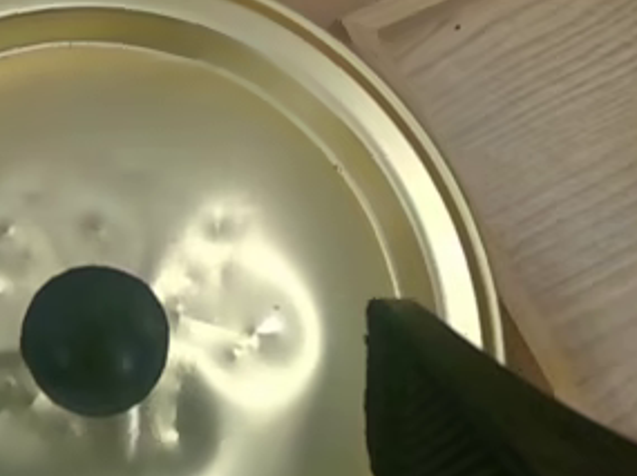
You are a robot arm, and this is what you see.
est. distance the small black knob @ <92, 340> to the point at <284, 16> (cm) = 9
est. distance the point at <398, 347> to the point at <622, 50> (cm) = 22
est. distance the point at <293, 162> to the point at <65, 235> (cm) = 5
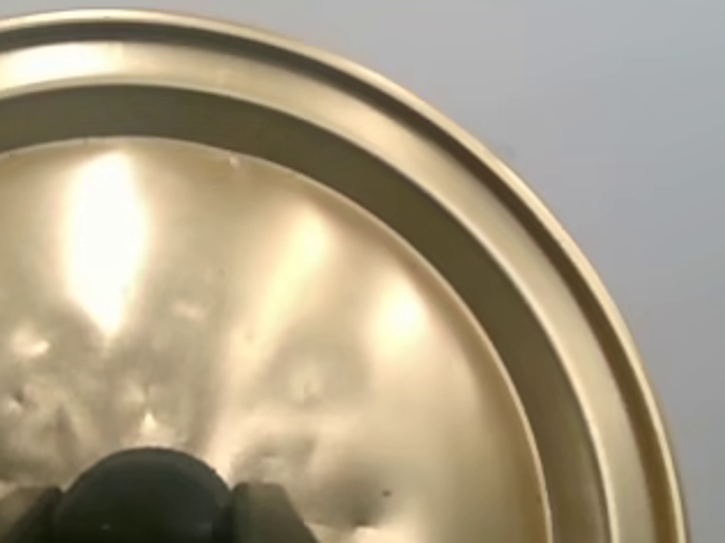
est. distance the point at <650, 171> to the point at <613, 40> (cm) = 6
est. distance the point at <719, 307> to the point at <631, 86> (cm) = 9
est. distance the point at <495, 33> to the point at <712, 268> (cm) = 12
